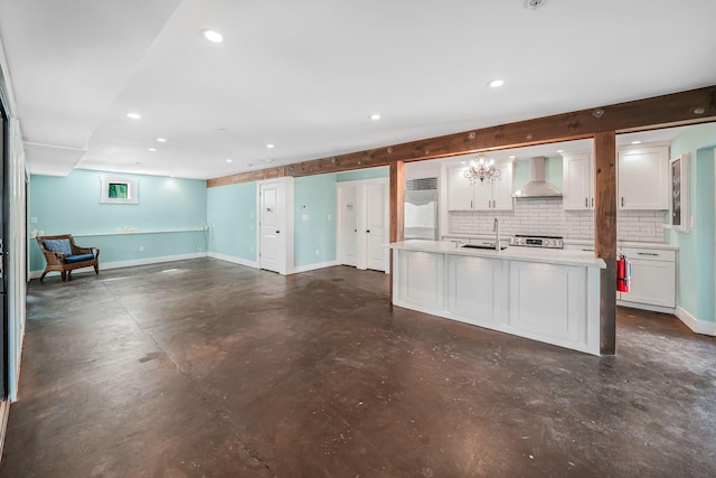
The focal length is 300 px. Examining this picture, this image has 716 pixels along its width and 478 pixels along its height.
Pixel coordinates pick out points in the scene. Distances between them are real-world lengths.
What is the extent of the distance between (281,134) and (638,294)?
17.5ft

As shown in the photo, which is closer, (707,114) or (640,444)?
(640,444)

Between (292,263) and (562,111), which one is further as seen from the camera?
(292,263)

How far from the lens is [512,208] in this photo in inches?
218

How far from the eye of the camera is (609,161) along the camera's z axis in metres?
2.92

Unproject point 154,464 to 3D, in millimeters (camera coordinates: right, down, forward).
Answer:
(-1096, 1214, 1640)

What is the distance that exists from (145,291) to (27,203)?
2.77 m

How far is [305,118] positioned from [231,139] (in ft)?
5.23

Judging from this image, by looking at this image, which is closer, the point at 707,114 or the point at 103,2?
the point at 103,2

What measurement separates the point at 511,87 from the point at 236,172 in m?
6.90

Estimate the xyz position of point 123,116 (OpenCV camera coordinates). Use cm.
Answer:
(-258, -134, 334)

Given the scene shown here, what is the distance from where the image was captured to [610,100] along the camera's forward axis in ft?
9.15

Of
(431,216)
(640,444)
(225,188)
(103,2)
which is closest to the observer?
(103,2)

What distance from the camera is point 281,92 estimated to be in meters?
2.67

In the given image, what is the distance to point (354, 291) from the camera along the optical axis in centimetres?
537

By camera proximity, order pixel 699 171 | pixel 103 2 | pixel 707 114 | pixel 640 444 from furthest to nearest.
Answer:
1. pixel 699 171
2. pixel 707 114
3. pixel 640 444
4. pixel 103 2

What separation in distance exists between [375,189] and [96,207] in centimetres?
667

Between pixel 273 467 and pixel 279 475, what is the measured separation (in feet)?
0.22

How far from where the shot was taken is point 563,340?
312cm

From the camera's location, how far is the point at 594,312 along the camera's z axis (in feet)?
9.69

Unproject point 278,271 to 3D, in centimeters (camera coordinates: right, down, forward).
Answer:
(-185, 75, 701)

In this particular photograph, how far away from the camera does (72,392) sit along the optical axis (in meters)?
2.33

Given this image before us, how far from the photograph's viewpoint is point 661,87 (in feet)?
8.29
